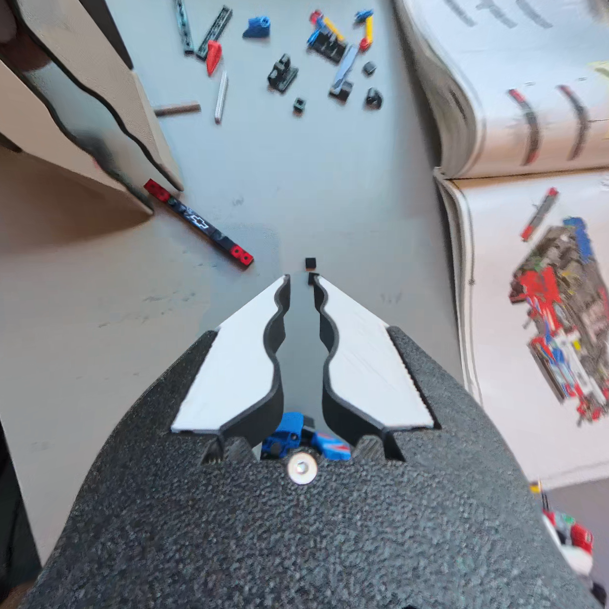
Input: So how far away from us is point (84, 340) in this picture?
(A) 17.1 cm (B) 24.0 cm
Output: A
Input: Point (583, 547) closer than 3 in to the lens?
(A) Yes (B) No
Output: B
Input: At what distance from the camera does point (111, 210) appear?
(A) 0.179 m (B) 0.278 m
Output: A
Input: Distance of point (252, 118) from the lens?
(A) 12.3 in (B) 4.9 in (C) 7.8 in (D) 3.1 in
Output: C
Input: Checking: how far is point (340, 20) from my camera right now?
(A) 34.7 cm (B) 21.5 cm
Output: B
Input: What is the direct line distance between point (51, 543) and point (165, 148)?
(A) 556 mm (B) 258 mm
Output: B
